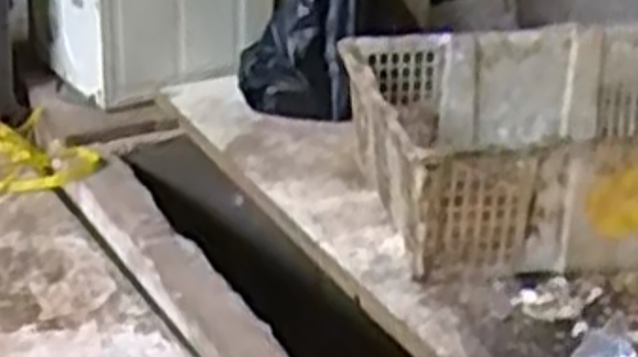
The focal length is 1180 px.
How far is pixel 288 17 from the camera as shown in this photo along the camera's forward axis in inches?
65.37

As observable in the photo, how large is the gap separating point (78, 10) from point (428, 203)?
0.747m

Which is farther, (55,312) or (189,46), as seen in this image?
(189,46)

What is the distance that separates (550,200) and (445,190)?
0.129m

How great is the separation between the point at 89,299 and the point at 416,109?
50.0 cm

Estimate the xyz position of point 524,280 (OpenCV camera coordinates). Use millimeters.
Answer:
(217, 108, 1305)

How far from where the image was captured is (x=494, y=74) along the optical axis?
4.951 ft

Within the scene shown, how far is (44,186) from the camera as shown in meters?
1.550

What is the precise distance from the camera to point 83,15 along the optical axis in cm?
172.2

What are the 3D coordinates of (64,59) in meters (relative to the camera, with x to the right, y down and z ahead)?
(-0.397, -0.187, 1.807)

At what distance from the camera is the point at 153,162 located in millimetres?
1692

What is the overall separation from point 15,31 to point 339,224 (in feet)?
2.931

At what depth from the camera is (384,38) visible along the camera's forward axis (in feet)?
4.817

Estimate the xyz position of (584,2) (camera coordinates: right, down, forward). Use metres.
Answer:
(0.422, -0.284, 1.941)

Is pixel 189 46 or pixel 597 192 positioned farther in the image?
pixel 189 46

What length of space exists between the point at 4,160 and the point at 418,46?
594mm

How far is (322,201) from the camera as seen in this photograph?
4.747 ft

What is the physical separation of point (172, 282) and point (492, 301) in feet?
1.134

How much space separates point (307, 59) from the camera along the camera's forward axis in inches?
64.85

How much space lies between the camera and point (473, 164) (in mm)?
1199
